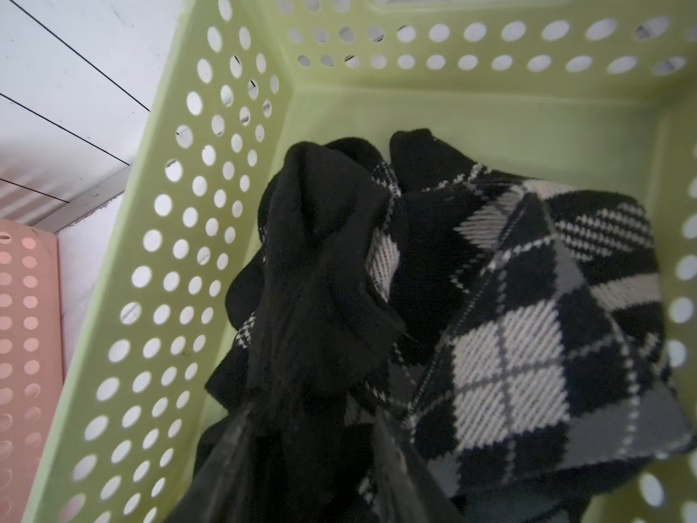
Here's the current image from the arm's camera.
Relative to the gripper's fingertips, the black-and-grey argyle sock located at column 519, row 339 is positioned 60 millimetres to the right, 30 millimetres up and 5 millimetres forward.
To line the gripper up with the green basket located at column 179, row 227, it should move 63 millimetres to the left and 41 millimetres up.
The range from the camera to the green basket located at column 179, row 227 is 134 millimetres.
